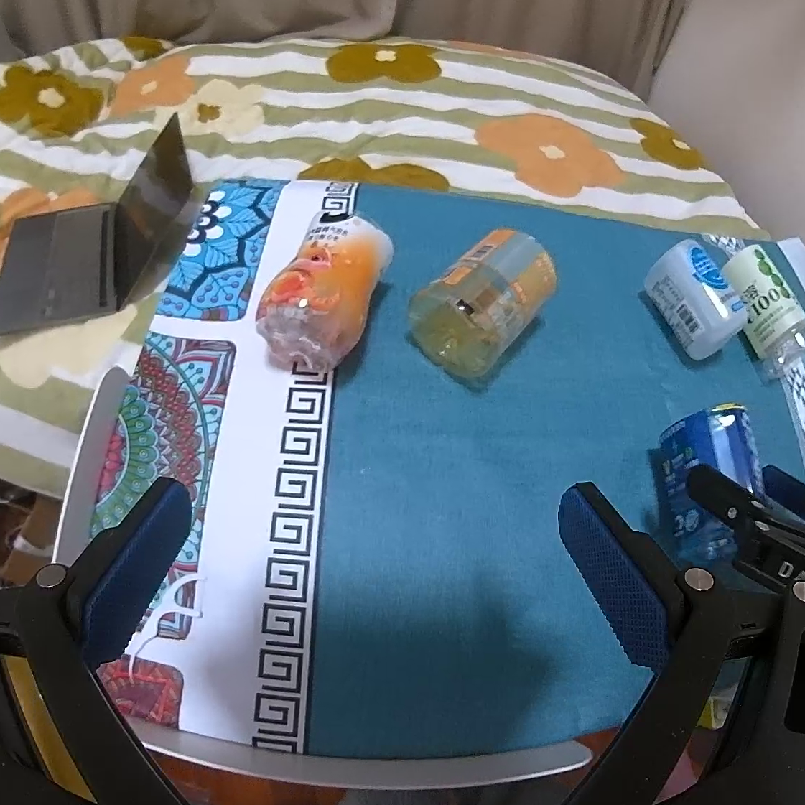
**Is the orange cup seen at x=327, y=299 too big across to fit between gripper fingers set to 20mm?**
Yes

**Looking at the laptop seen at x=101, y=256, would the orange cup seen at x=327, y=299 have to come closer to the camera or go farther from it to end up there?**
Farther

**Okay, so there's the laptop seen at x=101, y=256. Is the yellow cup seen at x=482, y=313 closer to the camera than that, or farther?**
Closer

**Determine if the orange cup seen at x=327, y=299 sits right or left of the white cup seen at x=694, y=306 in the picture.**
Left

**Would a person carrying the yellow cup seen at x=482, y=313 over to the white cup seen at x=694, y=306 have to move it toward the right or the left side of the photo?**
Right

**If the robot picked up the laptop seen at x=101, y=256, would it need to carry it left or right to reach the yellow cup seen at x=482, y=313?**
Right

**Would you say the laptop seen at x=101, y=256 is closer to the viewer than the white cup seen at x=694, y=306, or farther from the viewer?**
Farther

